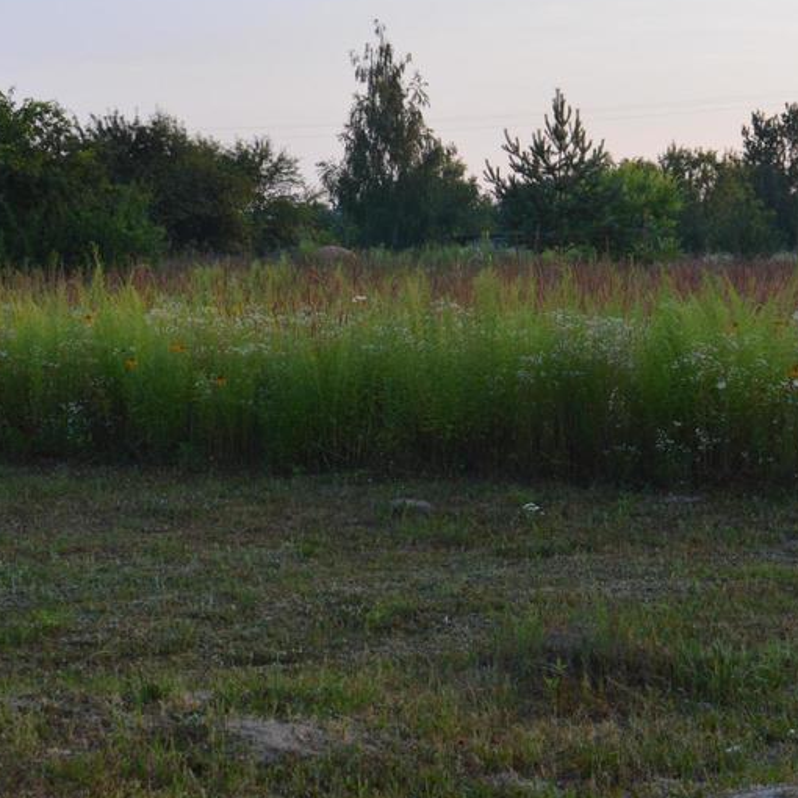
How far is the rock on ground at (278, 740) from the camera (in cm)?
376.4
